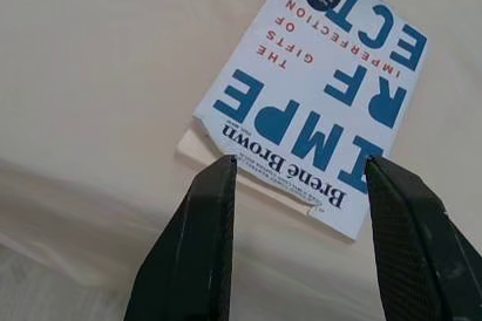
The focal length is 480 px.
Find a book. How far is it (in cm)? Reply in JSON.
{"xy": [316, 89], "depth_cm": 36.7}
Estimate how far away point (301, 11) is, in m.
0.386
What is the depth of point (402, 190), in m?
0.090
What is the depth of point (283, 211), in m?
0.337
